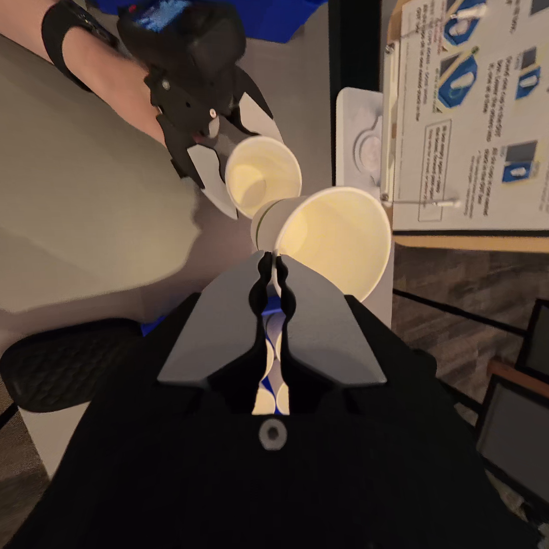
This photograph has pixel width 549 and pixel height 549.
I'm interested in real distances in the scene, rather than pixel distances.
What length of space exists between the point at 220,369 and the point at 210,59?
17.5cm

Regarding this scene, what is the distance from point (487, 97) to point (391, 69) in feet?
0.397

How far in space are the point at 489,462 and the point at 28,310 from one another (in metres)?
1.045

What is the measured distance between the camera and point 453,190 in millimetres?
304

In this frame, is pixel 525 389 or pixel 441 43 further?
pixel 525 389

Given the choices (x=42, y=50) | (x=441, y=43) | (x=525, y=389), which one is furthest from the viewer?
(x=525, y=389)

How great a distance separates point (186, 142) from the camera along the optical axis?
0.730ft

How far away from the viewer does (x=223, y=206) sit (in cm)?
26.9

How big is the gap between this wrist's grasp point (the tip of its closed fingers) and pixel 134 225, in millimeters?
312

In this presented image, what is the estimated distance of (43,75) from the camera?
0.289 m

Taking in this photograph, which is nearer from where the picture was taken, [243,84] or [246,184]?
[243,84]

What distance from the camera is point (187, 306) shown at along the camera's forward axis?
0.286 ft

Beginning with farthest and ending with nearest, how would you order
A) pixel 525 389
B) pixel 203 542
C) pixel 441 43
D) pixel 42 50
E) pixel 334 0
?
pixel 525 389
pixel 334 0
pixel 441 43
pixel 42 50
pixel 203 542

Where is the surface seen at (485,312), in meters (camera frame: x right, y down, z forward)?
(1.953, 0.353, 2.133)

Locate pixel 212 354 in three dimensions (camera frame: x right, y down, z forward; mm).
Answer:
(-19, 24, 69)

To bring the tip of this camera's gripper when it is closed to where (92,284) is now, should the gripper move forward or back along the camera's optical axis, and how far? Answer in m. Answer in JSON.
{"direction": "forward", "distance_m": 0.211}

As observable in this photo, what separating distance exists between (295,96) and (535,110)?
32.2 cm

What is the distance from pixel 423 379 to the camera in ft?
0.210

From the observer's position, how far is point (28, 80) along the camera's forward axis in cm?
28.5

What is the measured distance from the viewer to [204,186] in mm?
247

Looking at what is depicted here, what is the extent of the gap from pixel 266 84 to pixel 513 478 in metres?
1.021

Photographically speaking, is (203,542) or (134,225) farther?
(134,225)

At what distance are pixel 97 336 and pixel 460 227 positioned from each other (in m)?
0.546

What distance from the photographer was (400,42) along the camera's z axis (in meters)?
0.302

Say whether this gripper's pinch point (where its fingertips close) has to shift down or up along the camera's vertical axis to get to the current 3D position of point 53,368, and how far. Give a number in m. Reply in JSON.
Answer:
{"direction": "down", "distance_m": 0.148}

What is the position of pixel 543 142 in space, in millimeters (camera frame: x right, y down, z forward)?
(283, -139, 242)

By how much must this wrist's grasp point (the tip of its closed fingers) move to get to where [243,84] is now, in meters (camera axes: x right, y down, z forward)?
(-0.030, -0.178, 0.085)
